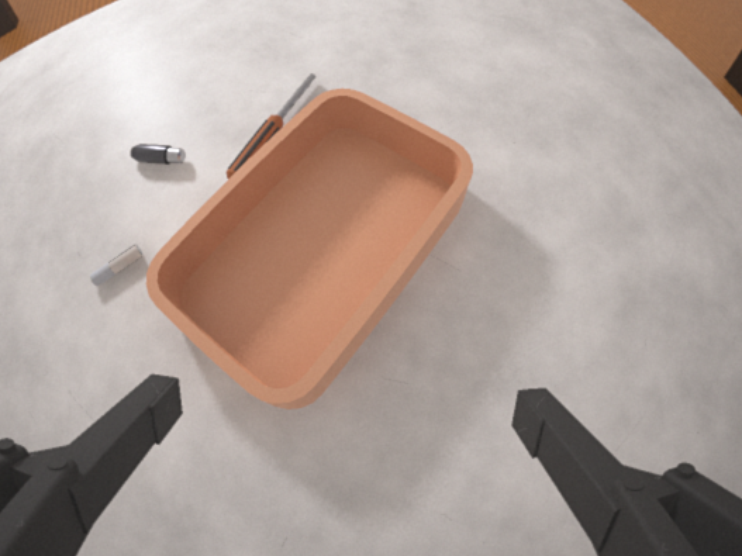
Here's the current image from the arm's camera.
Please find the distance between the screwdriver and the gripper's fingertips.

About 10.1 inches.

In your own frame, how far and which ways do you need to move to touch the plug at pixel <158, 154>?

6.1 inches to the left, 3.6 inches up, 8.4 inches forward.

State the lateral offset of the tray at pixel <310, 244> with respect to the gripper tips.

1.1 inches to the left.

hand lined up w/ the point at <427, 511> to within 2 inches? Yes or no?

No.

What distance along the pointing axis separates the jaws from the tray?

About 7.0 inches.

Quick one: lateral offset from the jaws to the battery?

6.7 inches to the left.

